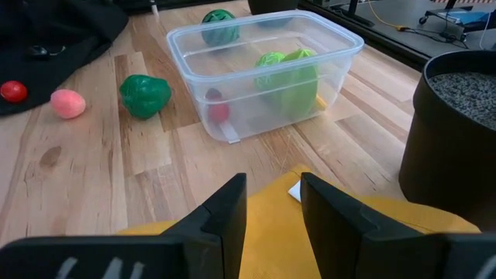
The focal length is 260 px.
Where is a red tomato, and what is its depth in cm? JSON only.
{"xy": [12, 89], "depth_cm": 30.0}
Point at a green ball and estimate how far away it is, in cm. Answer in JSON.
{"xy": [218, 37], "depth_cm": 29.0}
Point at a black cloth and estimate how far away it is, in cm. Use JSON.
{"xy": [80, 24], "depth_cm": 42.1}
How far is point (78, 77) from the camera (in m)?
0.36
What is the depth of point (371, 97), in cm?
32.5
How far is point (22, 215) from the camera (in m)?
0.20
